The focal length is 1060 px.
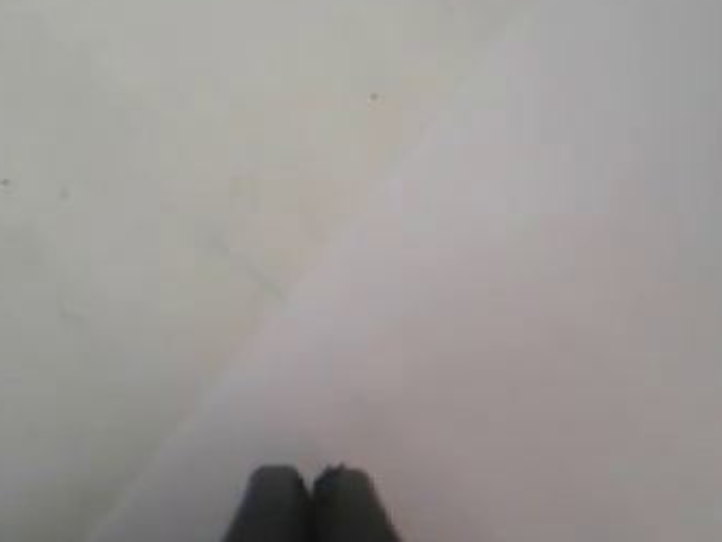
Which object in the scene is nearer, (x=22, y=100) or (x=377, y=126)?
(x=22, y=100)

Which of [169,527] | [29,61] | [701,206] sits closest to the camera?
[169,527]

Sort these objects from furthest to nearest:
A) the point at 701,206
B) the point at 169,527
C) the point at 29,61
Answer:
the point at 701,206 > the point at 29,61 > the point at 169,527

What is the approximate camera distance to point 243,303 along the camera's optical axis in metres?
0.133

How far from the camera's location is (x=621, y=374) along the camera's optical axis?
0.153 metres

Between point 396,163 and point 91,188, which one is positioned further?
point 396,163

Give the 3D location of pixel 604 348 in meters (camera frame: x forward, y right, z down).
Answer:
(0.155, 0.035, 0.011)

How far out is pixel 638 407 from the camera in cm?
15.2

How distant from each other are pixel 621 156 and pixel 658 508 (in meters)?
0.060

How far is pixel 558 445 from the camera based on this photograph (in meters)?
0.142

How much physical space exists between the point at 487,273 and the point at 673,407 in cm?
3.2

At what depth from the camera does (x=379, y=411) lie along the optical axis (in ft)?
0.437

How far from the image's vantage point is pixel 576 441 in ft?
0.472

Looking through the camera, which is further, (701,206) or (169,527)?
(701,206)

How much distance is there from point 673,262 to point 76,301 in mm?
94

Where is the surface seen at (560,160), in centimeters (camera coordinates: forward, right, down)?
(17.0, 3.1, -1.7)

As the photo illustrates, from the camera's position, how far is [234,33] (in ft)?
0.506

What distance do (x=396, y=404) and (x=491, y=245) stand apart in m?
0.032

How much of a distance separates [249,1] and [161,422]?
69 millimetres

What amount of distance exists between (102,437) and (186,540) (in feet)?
0.048

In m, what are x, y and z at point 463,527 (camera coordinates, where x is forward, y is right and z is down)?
(0.130, 0.012, 0.031)

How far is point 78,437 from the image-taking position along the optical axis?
0.116 metres

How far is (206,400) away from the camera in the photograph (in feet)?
0.408
